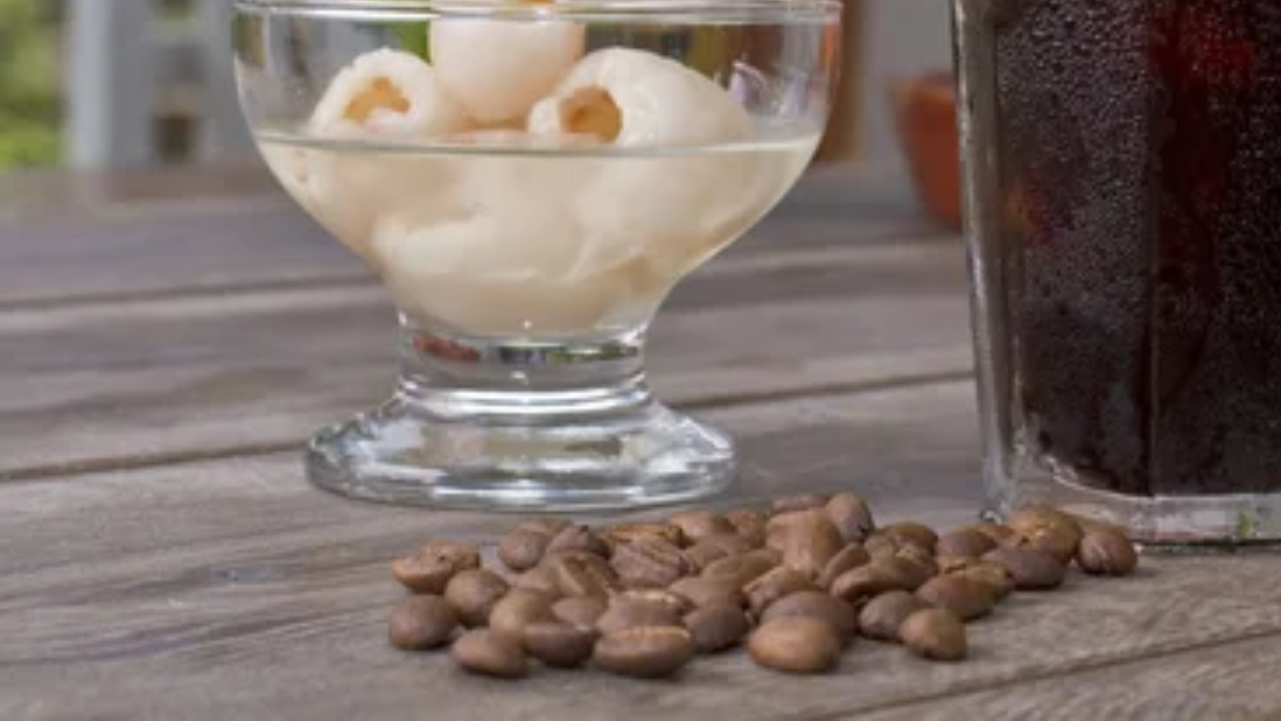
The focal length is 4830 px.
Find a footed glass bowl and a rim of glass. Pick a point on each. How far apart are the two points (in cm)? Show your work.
Footed glass bowl: pixel (530, 218), depth ~ 73.8 cm
Rim of glass: pixel (544, 12), depth ~ 73.6 cm
Difference across the image ~ 3.2 cm
Depth difference = 73.8 - 73.6 = 0.2 cm
Distance = sqrt(difference across the image**2 + depth difference**2) = sqrt(3.2**2 + 0.2**2) = 3.2 cm
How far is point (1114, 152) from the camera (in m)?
0.72
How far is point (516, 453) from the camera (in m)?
0.74
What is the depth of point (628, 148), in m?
0.74
